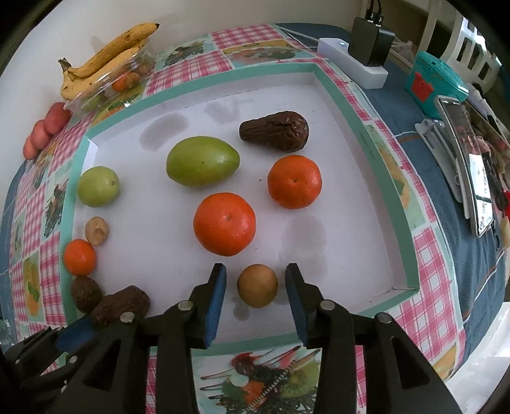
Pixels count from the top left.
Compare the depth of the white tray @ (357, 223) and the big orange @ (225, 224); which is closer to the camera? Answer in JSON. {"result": "big orange"}
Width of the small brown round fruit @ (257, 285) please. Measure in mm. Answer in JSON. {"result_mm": 26}
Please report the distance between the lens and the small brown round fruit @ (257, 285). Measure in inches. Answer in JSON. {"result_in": 4.3}
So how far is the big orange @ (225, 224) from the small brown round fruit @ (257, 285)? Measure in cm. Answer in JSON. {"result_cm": 4.0}
